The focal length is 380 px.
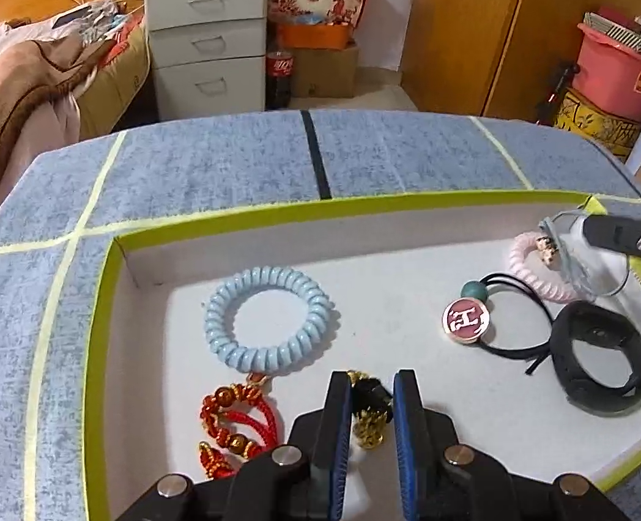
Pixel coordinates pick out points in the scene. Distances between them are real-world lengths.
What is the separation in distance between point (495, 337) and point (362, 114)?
214 mm

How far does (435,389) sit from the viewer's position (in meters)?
0.141

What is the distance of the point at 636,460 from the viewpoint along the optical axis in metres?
0.087

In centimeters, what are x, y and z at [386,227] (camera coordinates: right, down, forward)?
(3.2, -1.7, 18.3)

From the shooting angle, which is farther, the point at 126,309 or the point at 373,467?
the point at 126,309

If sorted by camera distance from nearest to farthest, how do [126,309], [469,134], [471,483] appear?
[471,483] → [126,309] → [469,134]

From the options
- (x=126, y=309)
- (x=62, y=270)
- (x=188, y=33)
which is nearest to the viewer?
(x=126, y=309)

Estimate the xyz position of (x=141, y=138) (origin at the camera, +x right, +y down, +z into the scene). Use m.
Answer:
(-0.145, -0.098, 0.267)

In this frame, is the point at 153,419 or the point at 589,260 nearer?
the point at 153,419

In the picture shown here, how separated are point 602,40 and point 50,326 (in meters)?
1.122

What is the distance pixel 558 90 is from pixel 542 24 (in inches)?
8.09

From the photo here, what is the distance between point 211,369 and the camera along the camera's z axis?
14.4 centimetres

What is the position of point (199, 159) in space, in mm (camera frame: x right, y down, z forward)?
(-85, -70, 245)

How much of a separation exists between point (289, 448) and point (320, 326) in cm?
7.7

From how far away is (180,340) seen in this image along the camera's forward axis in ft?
0.502

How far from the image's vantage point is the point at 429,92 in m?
1.307

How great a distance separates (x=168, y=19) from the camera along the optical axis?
0.917m

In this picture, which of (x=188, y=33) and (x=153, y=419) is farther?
(x=188, y=33)

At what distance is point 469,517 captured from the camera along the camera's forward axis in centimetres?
5.5

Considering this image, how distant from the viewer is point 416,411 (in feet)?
0.301

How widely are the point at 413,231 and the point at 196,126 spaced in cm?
19.6

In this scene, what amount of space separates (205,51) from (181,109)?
224mm

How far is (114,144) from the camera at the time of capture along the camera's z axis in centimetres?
26.2
